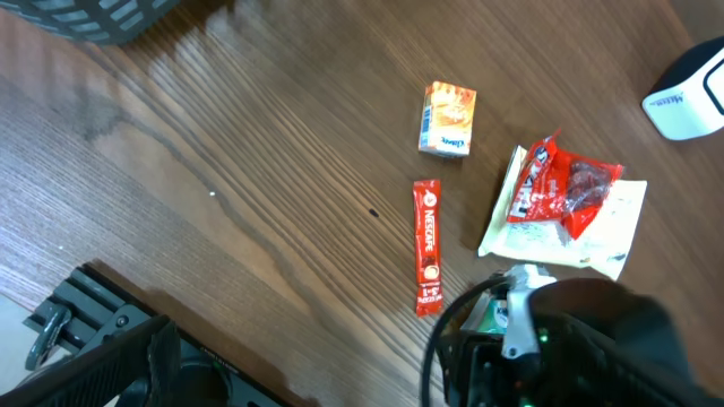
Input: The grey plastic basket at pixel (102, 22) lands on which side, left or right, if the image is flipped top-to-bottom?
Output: left
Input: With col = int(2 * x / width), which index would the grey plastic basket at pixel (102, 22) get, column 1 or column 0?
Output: column 0
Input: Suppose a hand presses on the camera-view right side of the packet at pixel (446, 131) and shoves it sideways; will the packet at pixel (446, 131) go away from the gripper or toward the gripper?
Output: toward the gripper
